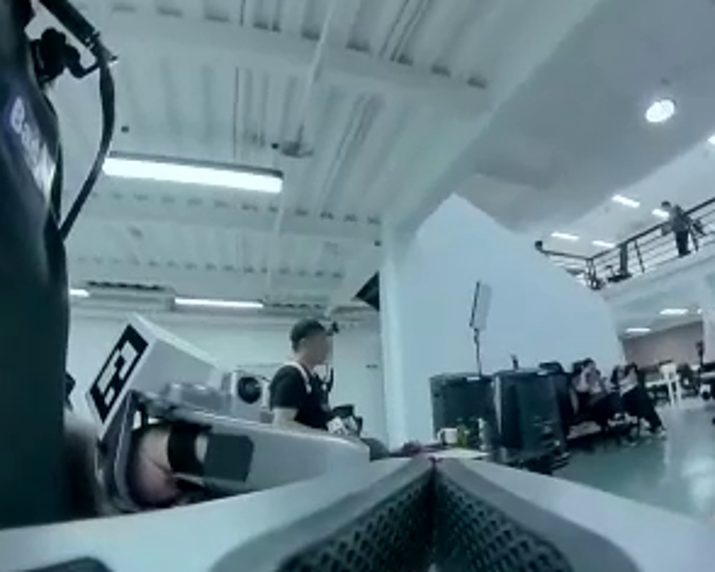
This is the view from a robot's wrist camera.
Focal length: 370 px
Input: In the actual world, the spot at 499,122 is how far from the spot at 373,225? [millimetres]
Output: Looks like 1924 mm.
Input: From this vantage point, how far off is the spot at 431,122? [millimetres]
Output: That's 2320 mm.
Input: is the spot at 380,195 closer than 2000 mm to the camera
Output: no
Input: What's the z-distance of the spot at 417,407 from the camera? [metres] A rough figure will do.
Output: 3.13 m, roughly.
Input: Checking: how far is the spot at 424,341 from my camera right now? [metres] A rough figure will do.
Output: 3.31 m, roughly.
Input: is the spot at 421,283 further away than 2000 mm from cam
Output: yes
